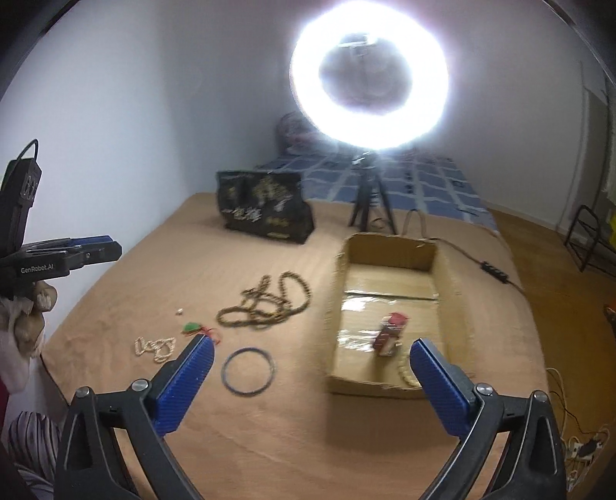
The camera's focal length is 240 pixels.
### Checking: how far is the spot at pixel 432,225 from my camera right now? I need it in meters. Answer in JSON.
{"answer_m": 0.54}

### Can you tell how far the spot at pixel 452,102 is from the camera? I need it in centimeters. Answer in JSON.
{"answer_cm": 104}

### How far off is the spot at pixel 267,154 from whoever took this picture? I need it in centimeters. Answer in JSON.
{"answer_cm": 113}

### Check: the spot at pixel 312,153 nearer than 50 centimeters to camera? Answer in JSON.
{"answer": false}

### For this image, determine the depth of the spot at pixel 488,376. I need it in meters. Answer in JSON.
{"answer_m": 0.24}

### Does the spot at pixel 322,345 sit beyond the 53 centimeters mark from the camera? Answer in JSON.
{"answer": false}

